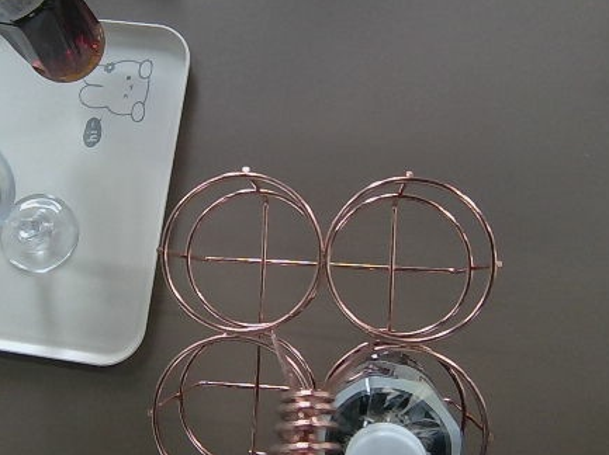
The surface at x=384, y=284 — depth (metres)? Maybe 0.543 m.
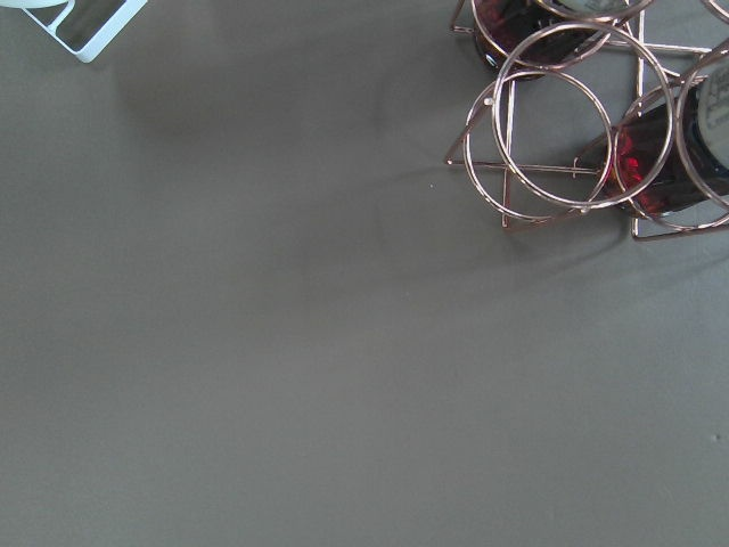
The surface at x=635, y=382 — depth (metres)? Maybe 0.360 m.
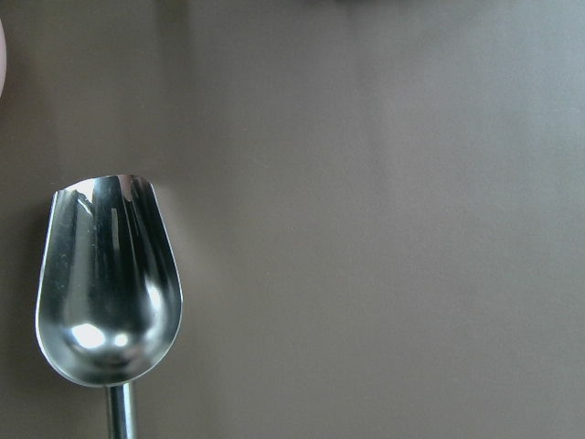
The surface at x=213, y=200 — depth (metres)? Maybe 0.332 m.
